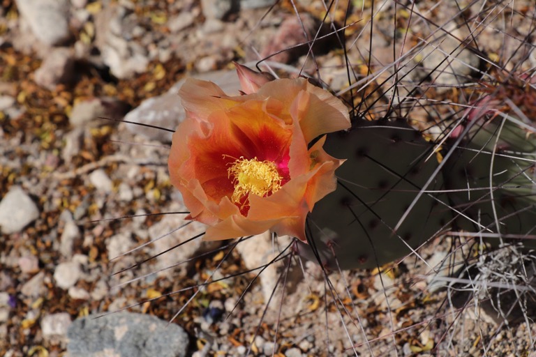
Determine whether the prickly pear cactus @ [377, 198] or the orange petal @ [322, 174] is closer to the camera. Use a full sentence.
For the prickly pear cactus @ [377, 198] versus the orange petal @ [322, 174], closer to the camera is the orange petal.
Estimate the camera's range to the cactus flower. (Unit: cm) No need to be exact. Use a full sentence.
The z-distance from the camera to the cactus flower is 39cm.
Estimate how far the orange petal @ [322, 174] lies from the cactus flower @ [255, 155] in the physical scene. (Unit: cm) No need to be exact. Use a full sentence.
The distance of the cactus flower @ [255, 155] from the orange petal @ [322, 174] is about 5cm.
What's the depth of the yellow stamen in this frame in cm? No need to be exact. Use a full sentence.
The camera's distance to the yellow stamen comes out to 38cm.
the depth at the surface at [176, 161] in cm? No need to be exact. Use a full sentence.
In camera coordinates, the surface at [176, 161] has a depth of 37cm.
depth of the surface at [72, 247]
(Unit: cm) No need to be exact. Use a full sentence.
Relative to the camera, the surface at [72, 247] sits at a depth of 60cm.
